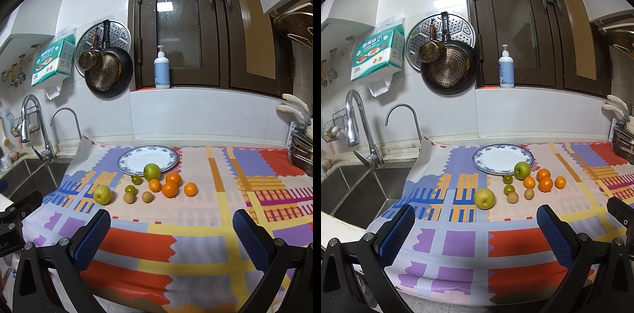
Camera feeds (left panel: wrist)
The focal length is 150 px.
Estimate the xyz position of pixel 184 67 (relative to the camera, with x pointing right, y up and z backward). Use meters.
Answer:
(0.108, 0.385, -0.550)

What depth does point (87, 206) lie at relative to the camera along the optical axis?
1.148 ft

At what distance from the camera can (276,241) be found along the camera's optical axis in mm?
52

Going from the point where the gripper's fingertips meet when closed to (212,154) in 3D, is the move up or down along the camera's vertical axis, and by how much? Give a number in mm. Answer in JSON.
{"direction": "up", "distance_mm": 56}

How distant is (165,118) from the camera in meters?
0.592

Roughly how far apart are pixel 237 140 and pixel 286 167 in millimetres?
245

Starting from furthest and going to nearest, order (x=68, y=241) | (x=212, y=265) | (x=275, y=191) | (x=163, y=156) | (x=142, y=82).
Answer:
1. (x=142, y=82)
2. (x=163, y=156)
3. (x=275, y=191)
4. (x=212, y=265)
5. (x=68, y=241)

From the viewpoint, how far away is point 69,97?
616 mm

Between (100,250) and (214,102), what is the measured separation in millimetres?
588

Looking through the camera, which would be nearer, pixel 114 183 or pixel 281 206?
pixel 281 206

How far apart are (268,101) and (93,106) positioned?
767mm

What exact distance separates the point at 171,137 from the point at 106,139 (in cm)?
30.6

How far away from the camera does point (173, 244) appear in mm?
240

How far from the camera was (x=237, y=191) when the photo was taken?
13.83 inches

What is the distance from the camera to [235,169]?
17.63 inches

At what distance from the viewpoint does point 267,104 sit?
0.461 m

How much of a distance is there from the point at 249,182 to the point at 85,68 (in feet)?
2.308

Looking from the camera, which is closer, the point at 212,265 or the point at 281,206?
the point at 212,265

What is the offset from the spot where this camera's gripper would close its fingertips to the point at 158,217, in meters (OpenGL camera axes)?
(-0.011, -0.088, -0.180)

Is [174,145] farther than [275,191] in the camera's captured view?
Yes

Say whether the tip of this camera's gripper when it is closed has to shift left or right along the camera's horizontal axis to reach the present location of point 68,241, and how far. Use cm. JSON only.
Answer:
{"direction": "left", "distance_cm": 6.8}

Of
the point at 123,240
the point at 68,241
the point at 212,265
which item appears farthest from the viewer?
the point at 123,240

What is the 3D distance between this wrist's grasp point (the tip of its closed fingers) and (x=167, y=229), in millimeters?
180

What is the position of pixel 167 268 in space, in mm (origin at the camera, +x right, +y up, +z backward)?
(14, -186, -195)

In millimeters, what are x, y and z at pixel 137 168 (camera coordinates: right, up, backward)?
(-64, -41, -498)

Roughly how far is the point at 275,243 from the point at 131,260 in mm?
240

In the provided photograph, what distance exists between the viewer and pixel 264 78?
46.4cm
